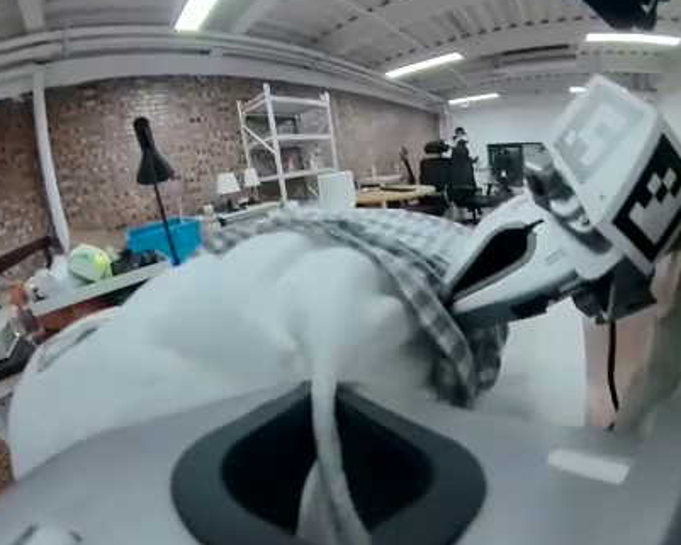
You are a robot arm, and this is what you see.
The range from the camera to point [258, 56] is 254 cm.
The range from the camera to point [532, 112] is 432 cm.
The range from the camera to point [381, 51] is 351 cm.
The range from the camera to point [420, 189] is 225 cm.
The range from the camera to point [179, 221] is 114 cm.
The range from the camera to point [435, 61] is 290 cm.
